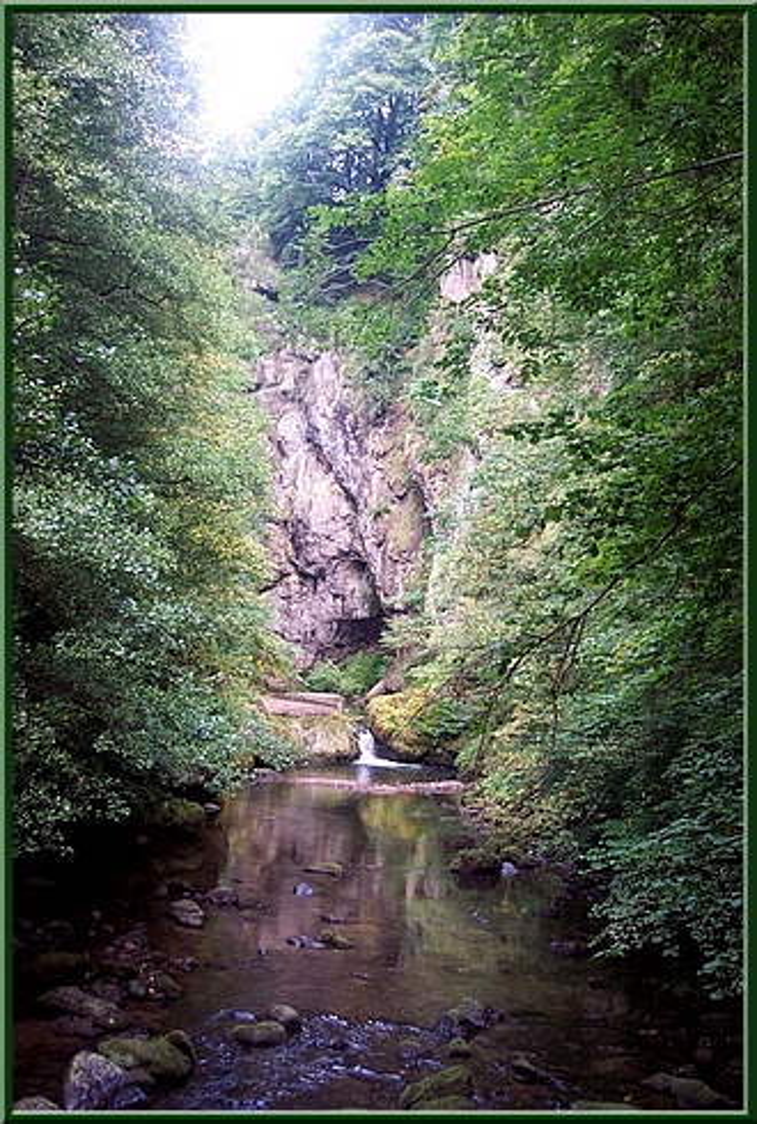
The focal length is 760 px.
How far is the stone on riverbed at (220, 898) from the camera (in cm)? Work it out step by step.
Edge pixels: (205, 897), (239, 897)
Actual size ≈ 35.6 cm
Size in the image = 239 - 205 = 34 px
Distance = focal length · actual size / size in the image = 760 · 35.6 / 34 = 795.8 cm
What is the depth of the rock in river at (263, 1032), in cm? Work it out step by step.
Edge pixels: (233, 1037), (287, 1033)
Actual size ≈ 36.0 cm
Size in the image = √((287 - 233)² + (1037 - 1033)²) = 54 px
Distance = focal length · actual size / size in the image = 760 · 36.0 / 54 = 506.7 cm
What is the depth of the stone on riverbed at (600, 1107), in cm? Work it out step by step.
Edge pixels: (570, 1105), (640, 1108)
Actual size ≈ 39.4 cm
Size in the image = √((640 - 570)² + (1108 - 1105)²) = 70 px
Distance = focal length · actual size / size in the image = 760 · 39.4 / 70 = 427.8 cm
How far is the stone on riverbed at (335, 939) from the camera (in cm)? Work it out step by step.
Edge pixels: (319, 940), (352, 946)
Actual size ≈ 31.4 cm
Size in the image = √((352 - 319)² + (946 - 940)²) = 34 px
Distance = focal length · actual size / size in the image = 760 · 31.4 / 34 = 701.9 cm
